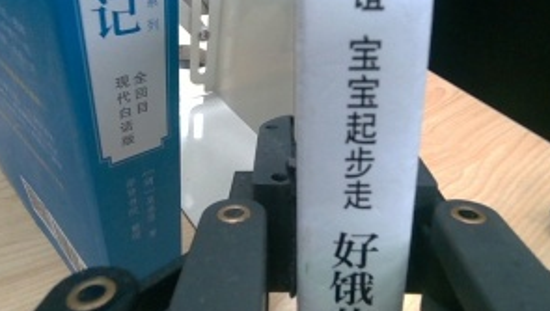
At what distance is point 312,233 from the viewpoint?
0.070 m

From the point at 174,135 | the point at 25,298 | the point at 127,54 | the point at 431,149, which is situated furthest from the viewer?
the point at 431,149

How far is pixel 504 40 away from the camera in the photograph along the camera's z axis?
3.020 feet

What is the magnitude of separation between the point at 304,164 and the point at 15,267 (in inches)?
8.18

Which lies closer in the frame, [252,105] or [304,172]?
[304,172]

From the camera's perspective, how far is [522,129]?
0.403 meters

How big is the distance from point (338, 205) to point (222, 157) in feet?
0.762

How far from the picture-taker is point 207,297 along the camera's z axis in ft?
0.185

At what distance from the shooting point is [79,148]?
10.5cm

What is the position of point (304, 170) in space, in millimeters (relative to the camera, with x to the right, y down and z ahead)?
(5, 2, 66)

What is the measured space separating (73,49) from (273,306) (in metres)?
0.173

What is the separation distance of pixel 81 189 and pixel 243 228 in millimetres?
71

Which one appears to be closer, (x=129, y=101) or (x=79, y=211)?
(x=129, y=101)

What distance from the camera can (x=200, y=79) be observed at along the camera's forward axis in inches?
13.38

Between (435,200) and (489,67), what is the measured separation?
104.1cm

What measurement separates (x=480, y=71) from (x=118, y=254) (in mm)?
1053

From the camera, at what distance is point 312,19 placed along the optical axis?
0.057m

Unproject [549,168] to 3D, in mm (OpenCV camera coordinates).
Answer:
(248, 12, 359)

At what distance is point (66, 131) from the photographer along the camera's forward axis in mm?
107

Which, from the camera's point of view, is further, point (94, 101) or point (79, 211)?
point (79, 211)

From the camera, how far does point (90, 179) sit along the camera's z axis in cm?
11.2

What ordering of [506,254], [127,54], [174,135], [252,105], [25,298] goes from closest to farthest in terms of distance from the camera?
[506,254], [127,54], [174,135], [25,298], [252,105]

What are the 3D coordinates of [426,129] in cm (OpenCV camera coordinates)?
(14.1, -2.5, 37.3)
